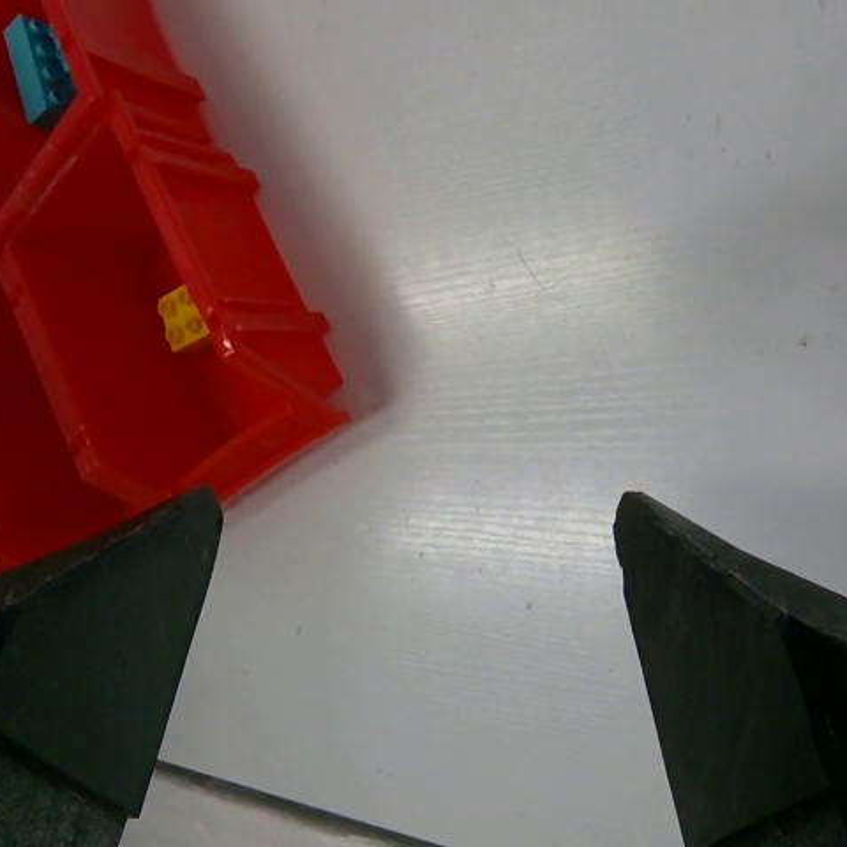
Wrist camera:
Q1. Figure out the distance from the fingertips to the red tray at 30,406.
[A] 202 mm
[B] 100 mm
[C] 407 mm
[D] 50 mm
A1. [C]

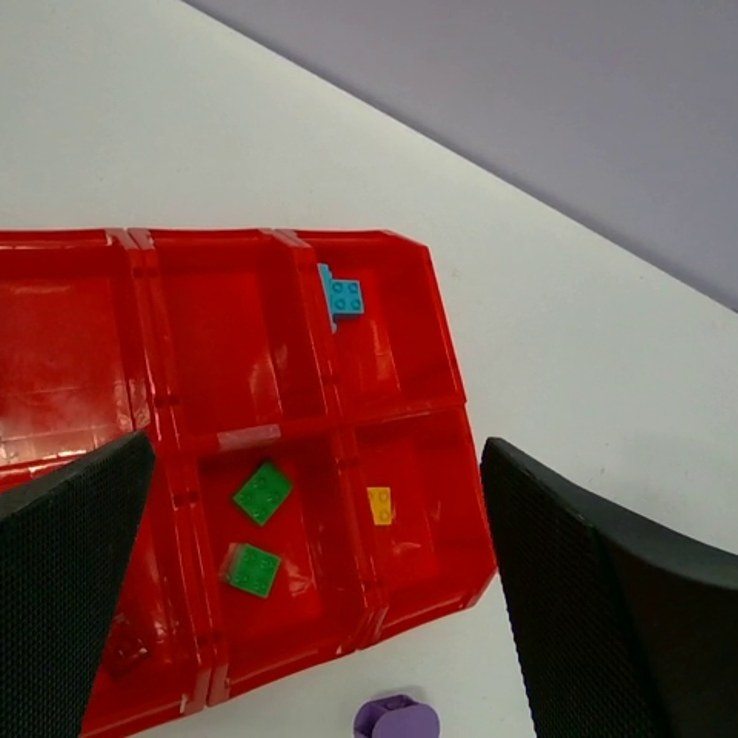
Q2. Figure out the distance from the fingertips to the green brick at 266,491.
[A] 1952 mm
[B] 332 mm
[C] 1082 mm
[D] 600 mm
A2. [B]

